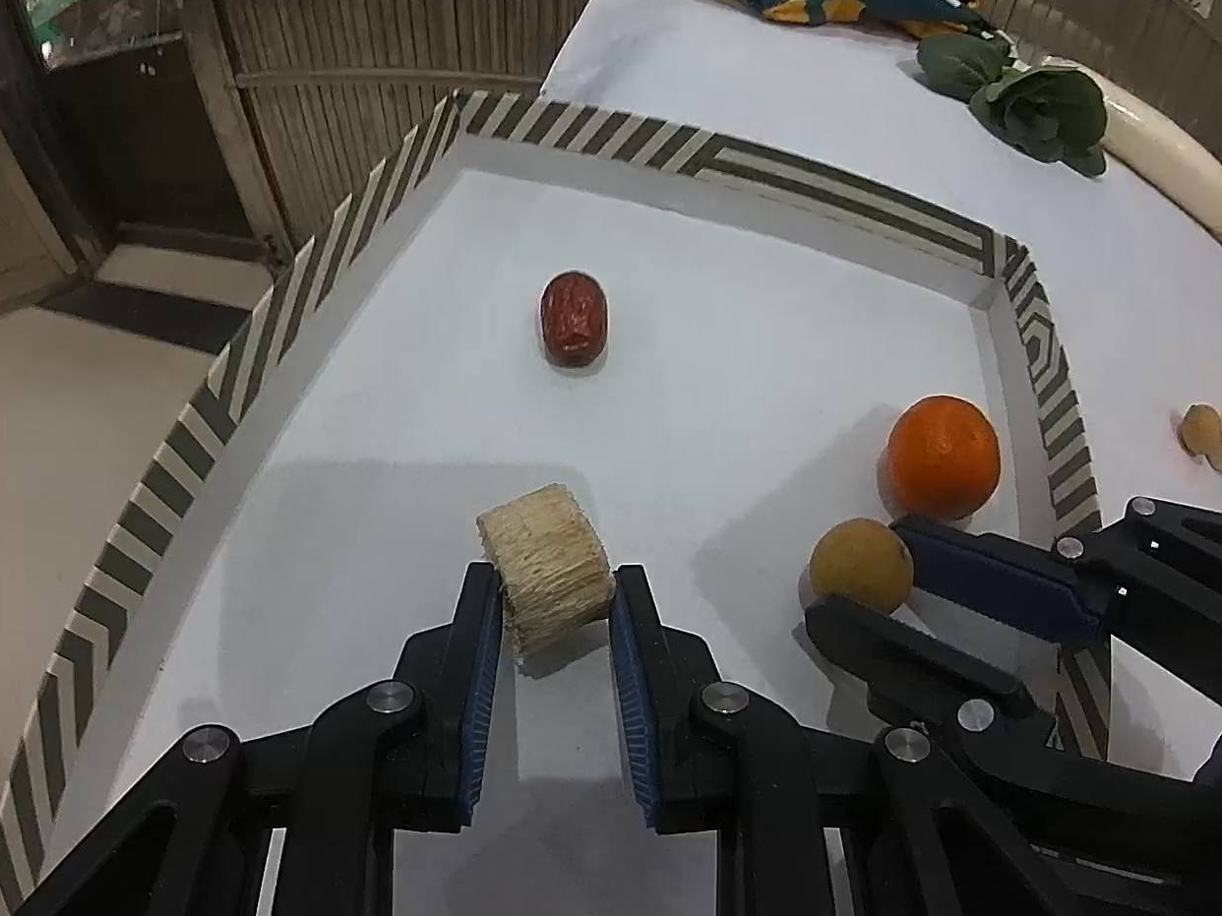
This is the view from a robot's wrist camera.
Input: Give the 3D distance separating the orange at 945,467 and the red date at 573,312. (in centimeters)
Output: 10.8 centimeters
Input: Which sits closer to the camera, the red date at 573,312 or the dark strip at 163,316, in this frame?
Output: The red date
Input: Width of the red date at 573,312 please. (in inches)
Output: 0.7 inches
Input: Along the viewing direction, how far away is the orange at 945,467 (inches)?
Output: 5.1 inches
